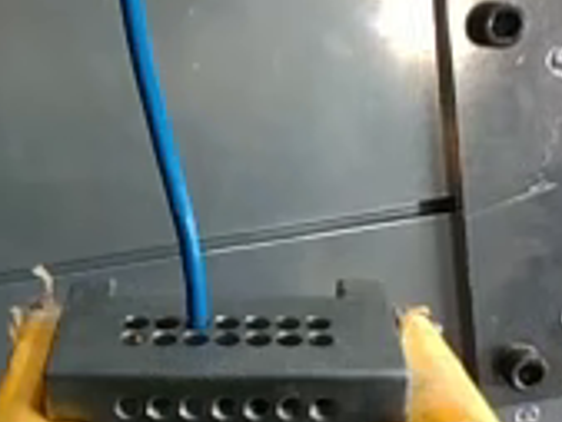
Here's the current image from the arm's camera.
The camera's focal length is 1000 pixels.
how far is it point (483, 277) to point (214, 98)
1) 4.2 cm
2) 7.6 cm
2
Would point (247, 393) be farther from the viewpoint than point (1, 51)?
1) Yes
2) No
2
Depth comparison between point (440, 11) and point (141, 417): which is farther?
1) point (440, 11)
2) point (141, 417)
1
How far away does point (483, 277) sit from the point where this was shot?
1) 51.1 cm
2) 110.1 cm
3) 11.0 cm
4) 23.7 cm
4
